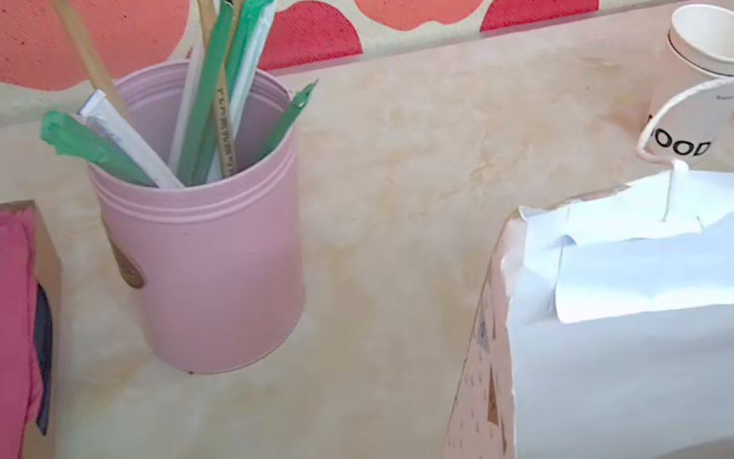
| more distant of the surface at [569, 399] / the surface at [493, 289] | the surface at [569, 399] |
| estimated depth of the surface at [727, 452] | 308 millimeters |
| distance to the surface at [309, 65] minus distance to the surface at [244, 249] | 306 millimeters |
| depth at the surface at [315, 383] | 443 millimeters |
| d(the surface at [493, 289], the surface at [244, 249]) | 219 millimeters |
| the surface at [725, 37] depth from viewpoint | 496 millimeters |
